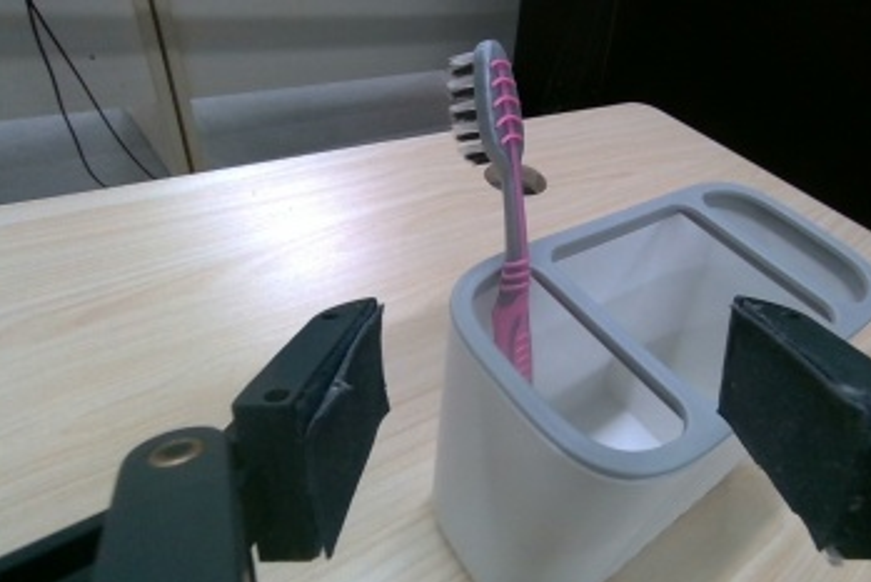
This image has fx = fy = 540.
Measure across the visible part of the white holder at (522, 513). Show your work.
Real size: about 17.9 cm
Edges: (439, 531), (769, 201)
Size in the image = sqrt((769 - 439)^2 + (531 - 201)^2) = 467 px
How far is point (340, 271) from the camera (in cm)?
31.0
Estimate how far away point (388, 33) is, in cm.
147.5
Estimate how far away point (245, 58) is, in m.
1.28
